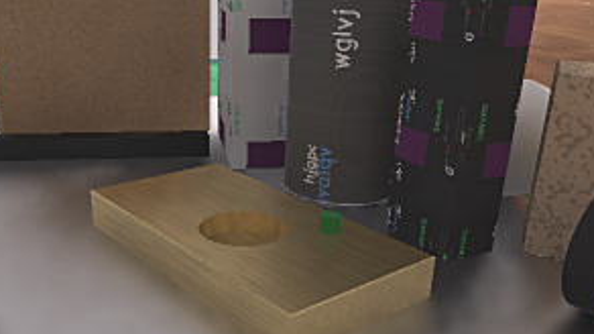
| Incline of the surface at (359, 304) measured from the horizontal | 90 degrees |
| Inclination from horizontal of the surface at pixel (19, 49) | 90 degrees |
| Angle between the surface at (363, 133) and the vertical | 0 degrees |
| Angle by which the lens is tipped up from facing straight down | 72 degrees |
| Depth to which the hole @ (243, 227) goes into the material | 0.010 m |
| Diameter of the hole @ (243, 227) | 0.039 m |
